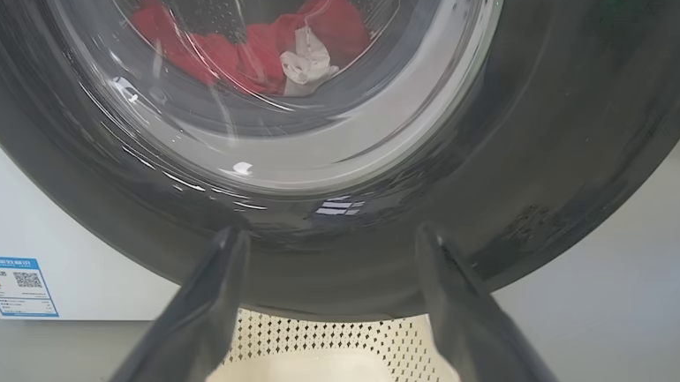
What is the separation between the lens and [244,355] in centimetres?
52.8

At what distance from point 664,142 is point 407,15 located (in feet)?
0.767

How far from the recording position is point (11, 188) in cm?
39.1

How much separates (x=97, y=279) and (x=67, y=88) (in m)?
0.247

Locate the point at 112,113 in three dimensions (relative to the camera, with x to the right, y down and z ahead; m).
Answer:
(-0.184, -0.063, 0.344)

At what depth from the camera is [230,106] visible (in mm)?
406

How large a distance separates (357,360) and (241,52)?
15.42 inches

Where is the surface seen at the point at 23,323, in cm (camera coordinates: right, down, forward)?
(-39.2, 16.5, 53.0)

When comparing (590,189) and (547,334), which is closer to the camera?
(590,189)

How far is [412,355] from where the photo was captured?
505mm

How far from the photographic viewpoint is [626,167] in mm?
205

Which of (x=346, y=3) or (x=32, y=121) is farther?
(x=346, y=3)

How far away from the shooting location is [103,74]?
13.47 inches

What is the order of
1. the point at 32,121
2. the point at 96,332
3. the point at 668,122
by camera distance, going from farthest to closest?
the point at 96,332 > the point at 32,121 > the point at 668,122

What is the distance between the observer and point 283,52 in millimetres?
429

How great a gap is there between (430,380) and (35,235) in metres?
0.434

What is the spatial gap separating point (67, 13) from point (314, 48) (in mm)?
218

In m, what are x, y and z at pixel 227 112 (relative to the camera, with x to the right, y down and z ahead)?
(-0.104, -0.073, 0.399)

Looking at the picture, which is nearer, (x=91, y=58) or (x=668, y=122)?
(x=668, y=122)

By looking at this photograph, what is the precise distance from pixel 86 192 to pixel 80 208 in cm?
1.4

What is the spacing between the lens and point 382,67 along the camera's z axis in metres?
0.386

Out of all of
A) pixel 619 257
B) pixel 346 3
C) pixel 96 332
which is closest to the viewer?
pixel 346 3

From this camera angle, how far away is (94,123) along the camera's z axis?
33.7 cm
